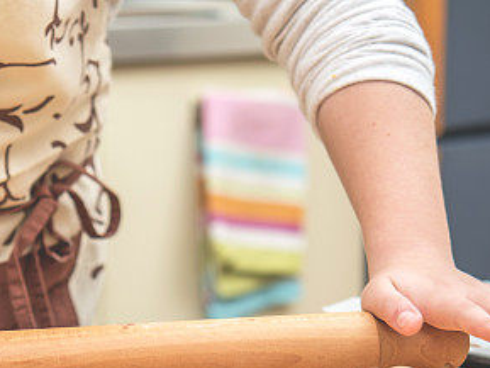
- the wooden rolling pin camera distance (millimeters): 1057
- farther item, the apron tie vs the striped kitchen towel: striped kitchen towel
